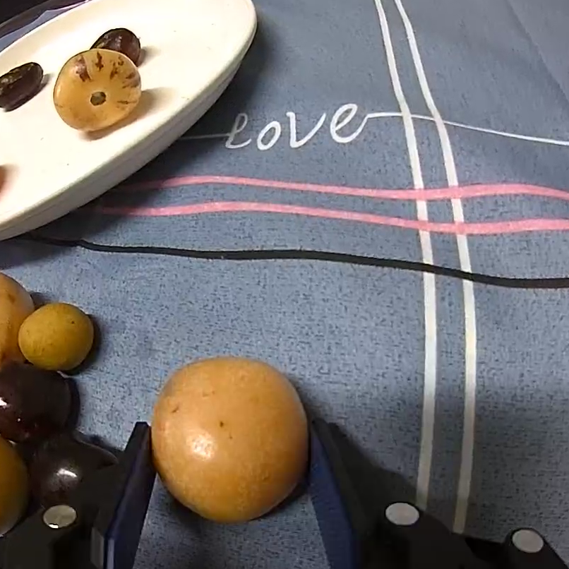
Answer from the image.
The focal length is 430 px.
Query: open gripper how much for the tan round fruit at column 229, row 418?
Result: It measures about 4.0 cm.
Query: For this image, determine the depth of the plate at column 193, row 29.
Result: The plate at column 193, row 29 sits about 23.6 cm away.
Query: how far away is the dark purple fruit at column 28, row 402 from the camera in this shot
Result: The depth is 13.2 cm.
